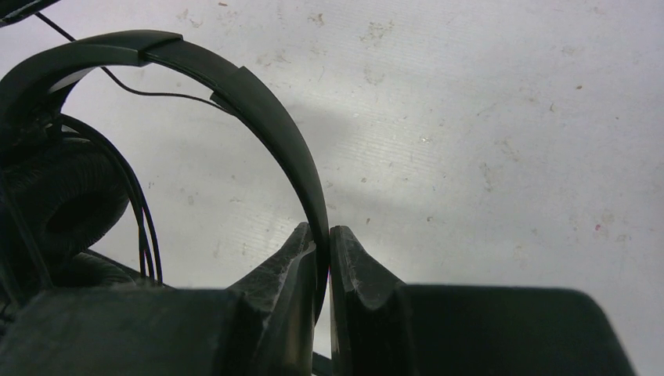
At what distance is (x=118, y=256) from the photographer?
0.433m

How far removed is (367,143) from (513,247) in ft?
0.576

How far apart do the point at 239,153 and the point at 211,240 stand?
0.107 m

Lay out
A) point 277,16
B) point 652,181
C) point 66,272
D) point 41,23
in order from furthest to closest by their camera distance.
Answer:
point 41,23
point 277,16
point 652,181
point 66,272

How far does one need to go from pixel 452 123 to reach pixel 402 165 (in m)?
0.064

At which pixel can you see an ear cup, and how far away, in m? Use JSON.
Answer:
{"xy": [63, 196], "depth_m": 0.138}

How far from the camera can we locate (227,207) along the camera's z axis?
398 mm

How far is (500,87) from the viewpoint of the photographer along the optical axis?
0.332 metres

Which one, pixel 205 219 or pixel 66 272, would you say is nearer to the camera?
pixel 66 272

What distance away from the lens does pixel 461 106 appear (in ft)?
1.116

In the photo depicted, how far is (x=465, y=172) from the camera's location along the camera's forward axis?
0.337 m

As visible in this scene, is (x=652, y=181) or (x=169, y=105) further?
(x=169, y=105)

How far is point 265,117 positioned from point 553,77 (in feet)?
1.084

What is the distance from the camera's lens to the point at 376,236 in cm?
35.7

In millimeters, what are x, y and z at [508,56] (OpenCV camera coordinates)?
(176, -129, 331)

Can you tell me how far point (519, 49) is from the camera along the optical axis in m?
0.329

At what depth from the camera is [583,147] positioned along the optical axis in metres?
0.313

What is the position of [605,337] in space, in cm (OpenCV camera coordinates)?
(2.5, 1.4, 3.1)
